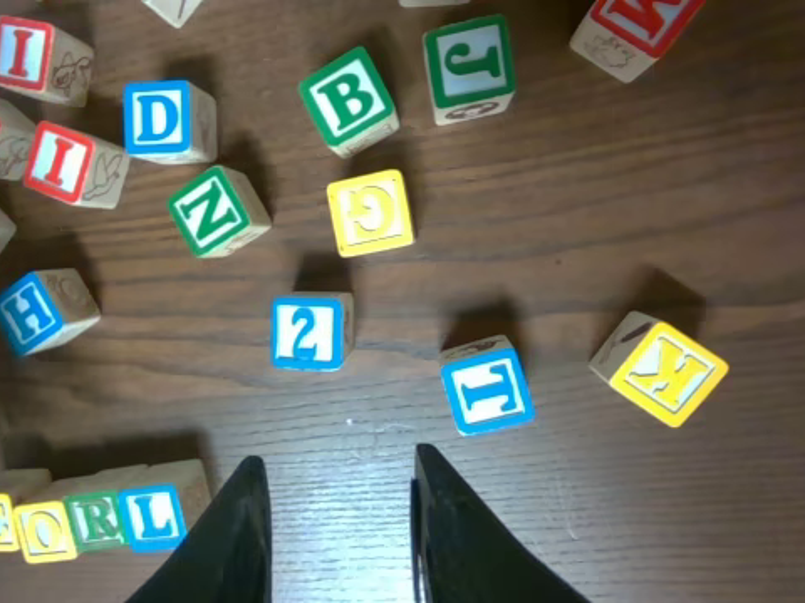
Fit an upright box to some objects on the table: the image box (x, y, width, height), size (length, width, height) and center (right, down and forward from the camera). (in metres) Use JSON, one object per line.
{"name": "blue letter block", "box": [124, 80, 92, 84], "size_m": [0.033, 0.033, 0.031], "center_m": [-0.099, -0.077, 0.231]}

